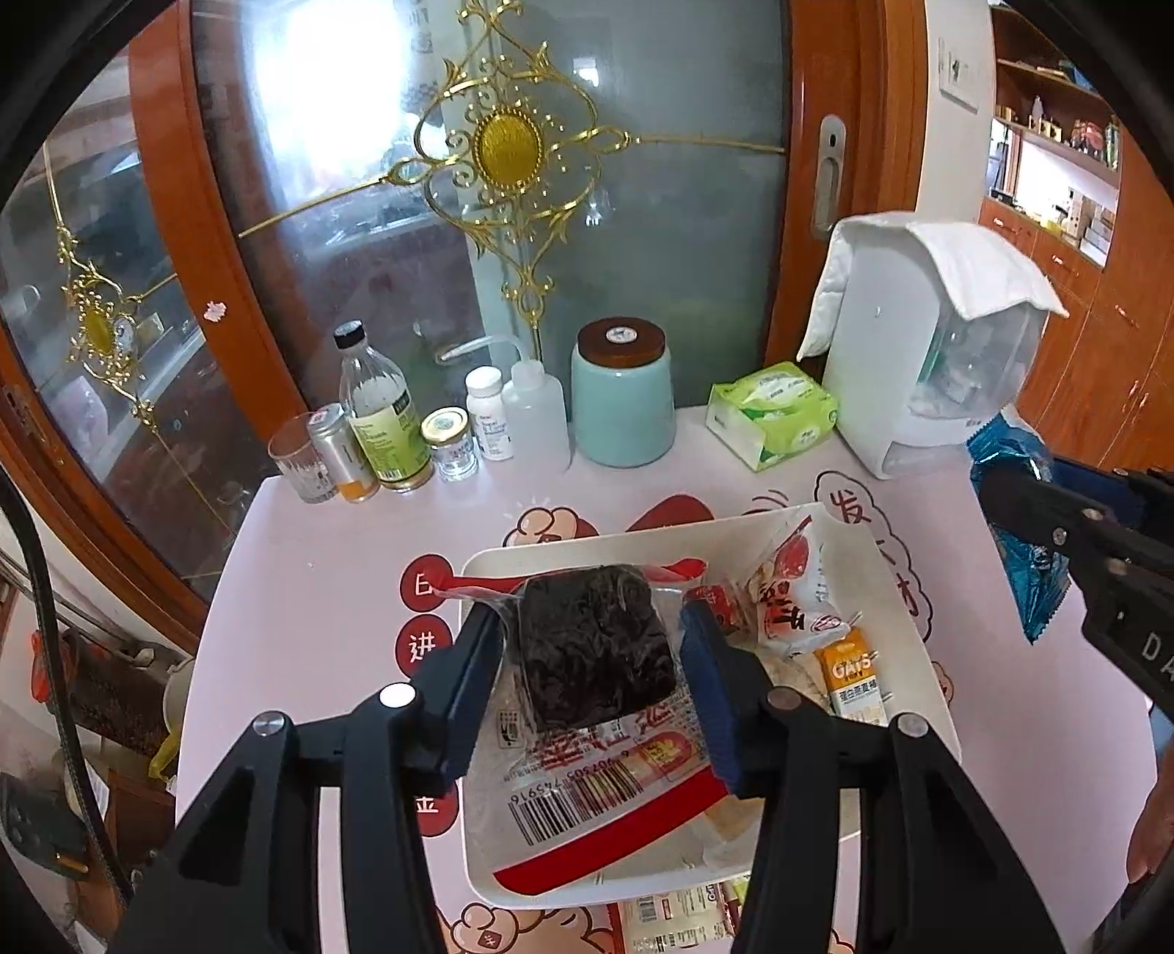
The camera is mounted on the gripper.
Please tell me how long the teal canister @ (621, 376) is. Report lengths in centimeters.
It's 15.9 centimeters long.
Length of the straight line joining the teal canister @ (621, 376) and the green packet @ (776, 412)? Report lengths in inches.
About 6.9 inches apart.
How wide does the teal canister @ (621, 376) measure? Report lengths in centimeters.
Probably around 10.0 centimeters.
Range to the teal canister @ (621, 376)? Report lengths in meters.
About 0.410 meters from the camera.
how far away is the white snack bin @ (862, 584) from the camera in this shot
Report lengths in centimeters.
It's roughly 31.4 centimeters from the lens.
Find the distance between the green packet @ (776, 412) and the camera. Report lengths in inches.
It's 17.6 inches away.
